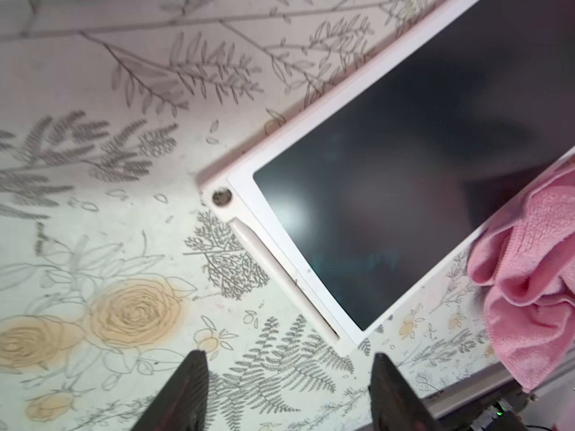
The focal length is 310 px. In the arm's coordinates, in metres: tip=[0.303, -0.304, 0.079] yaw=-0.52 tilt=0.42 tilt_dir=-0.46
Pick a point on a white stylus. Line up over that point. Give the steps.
White stylus: at (246, 234)
Spot straight below the gripper: (241, 243)
Gap right in the image ≈ 0.002 m
Gap up in the image ≈ 0.004 m
Image right, in the arm's axes = (cos(yaw), sin(yaw)) = (cos(-0.52), sin(-0.52)) = (0.868, -0.497)
Image up, in the arm's axes = (-sin(yaw), cos(yaw)) = (0.497, 0.868)
Move = gap right · image right + gap up · image up = 0.002 · (0.868, -0.497) + 0.004 · (0.497, 0.868) = (0.004, 0.002) m
Goal = tip + move = (0.303, -0.304) + (0.004, 0.002) = (0.307, -0.302) m
Length of the move = √(0.004² + 0.002²) = 0.004 m
Lined up before moving (within 0.02 m)? 0.004 < 0.02, so yes
